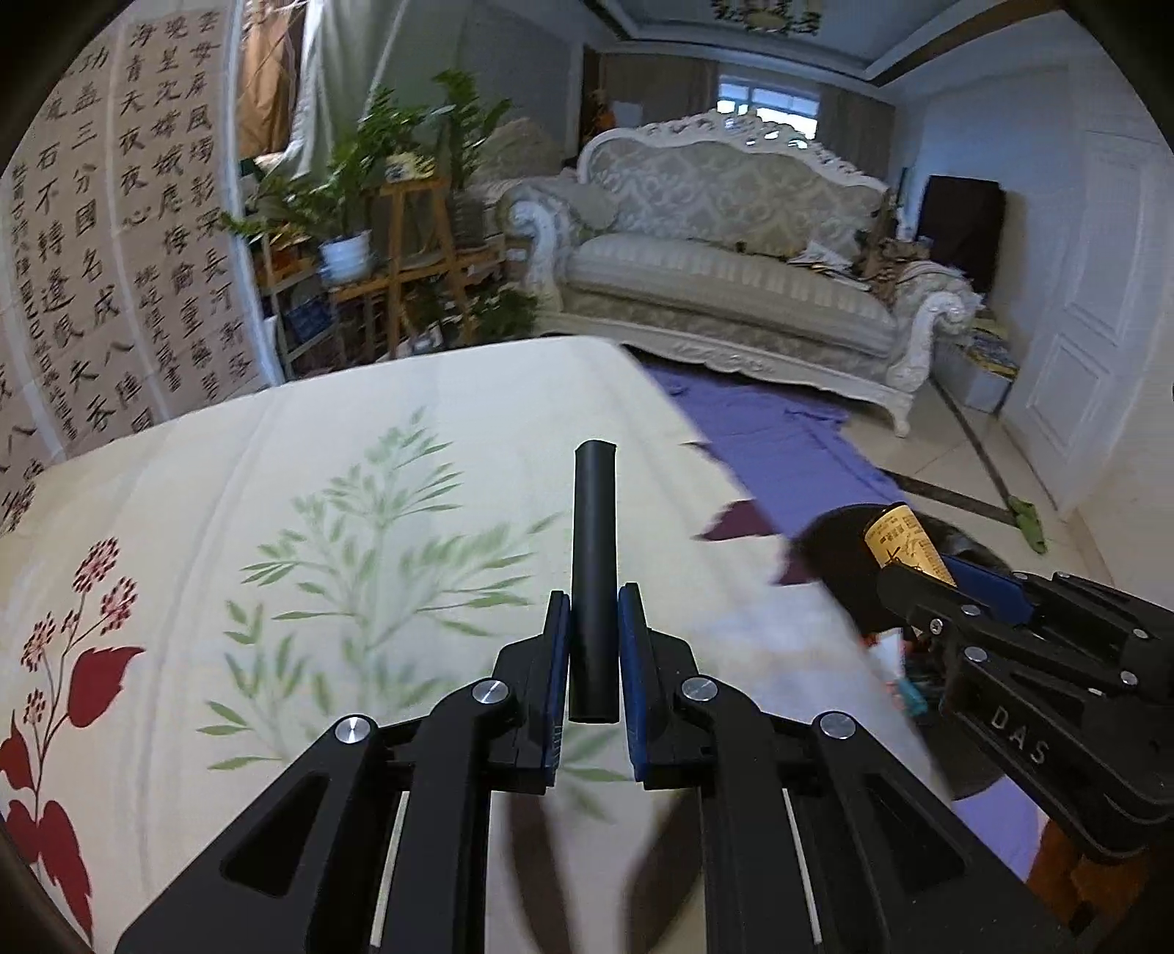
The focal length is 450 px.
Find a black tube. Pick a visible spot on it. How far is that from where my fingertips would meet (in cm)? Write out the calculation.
Where the fingertips would meet: at (592, 611), depth ≈ 13.1 cm
Black tube: at (593, 558), depth ≈ 12.7 cm
Forward = object depth - fingertip depth = 12.7 - 13.1 = -0.4 cm
Right of the fingertips ≈ 0.0 cm
Down from the fingertips ≈ -1.6 cm
Distance = √(forward² + right² + down²) = √((-0.4)² + 0.0² + (-1.6)²) = 1.6 cm
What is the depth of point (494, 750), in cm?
6.7
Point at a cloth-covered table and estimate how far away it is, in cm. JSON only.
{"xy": [309, 470], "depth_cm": 25.2}
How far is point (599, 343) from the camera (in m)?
0.399
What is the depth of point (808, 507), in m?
1.167
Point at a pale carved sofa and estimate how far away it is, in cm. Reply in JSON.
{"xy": [734, 257], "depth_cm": 142.6}
